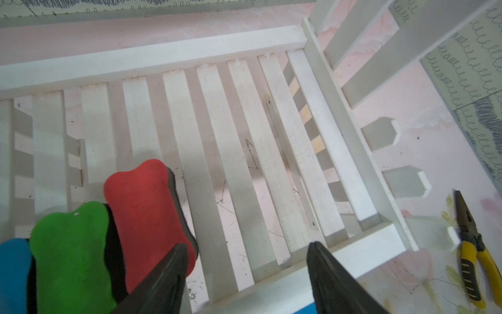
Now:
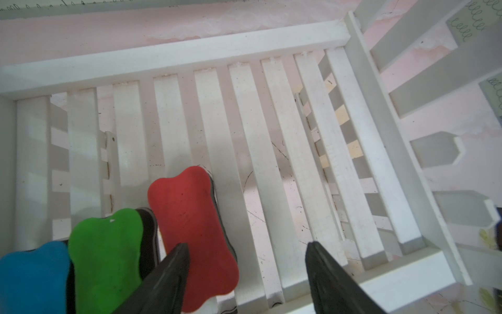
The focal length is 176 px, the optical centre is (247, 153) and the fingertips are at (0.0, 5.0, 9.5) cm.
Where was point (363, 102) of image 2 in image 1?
[321, 97]
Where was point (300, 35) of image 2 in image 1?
[261, 39]
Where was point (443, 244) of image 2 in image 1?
[393, 217]
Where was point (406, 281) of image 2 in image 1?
[364, 253]
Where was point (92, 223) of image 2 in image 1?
[55, 217]
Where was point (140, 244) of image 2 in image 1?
[106, 235]
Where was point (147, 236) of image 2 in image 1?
[113, 228]
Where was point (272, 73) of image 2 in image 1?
[237, 73]
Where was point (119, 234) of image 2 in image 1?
[84, 227]
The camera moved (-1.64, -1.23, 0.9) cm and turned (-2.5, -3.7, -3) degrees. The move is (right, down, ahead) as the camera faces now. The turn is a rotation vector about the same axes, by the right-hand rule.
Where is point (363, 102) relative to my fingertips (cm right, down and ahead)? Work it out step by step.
Match in image 1: (321, 97)
Lens distortion: small
With the camera's turn undone = (321, 97) rotated by (2.5, 3.7, 3) degrees = (339, 91)
Parallax in x = 339 − 363 = -24 px
Pixels from centre = 339 − 247 = 92 px
Depth = (focal length × move right − pixels from centre × move ahead) ÷ parallax = (176 × (-1.64) − 92 × 0.9) ÷ (-24) = (-288.64 − 82.8) ÷ (-24) = -371.44 ÷ (-24) = 15.5 cm
Right of the camera ≈ 10.2 cm
Down from the camera ≈ -4.1 cm
From the fingertips = (right, down, depth) − fingertips = (10.2, -4.1, 15.5) − (0.0, 5.0, 9.5) = (10.2, -9.1, 6.0) cm
Would closing now pinch that exact spot? no
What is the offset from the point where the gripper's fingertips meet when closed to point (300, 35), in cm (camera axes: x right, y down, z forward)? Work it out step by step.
Match in image 1: (261, 39)
Lens distortion: small
With the camera's turn undone = (261, 39) rotated by (2.5, 3.7, 3) degrees = (280, 28)
Parallax in x = 280 − 300 = -20 px
Pixels from centre = 280 − 247 = 33 px
Depth = (focal length × move right − pixels from centre × move ahead) ÷ parallax = (176 × (-1.64) − 33 × 0.9) ÷ (-20) = (-288.64 − 29.7) ÷ (-20) = -318.34 ÷ (-20) = 15.9 cm
Right of the camera ≈ 4.7 cm
Down from the camera ≈ -9.9 cm
From the fingertips = (right, down, depth) − fingertips = (4.7, -9.9, 15.9) − (0.0, 5.0, 9.5) = (4.7, -14.9, 6.4) cm
Would closing now pinch that exact spot? no
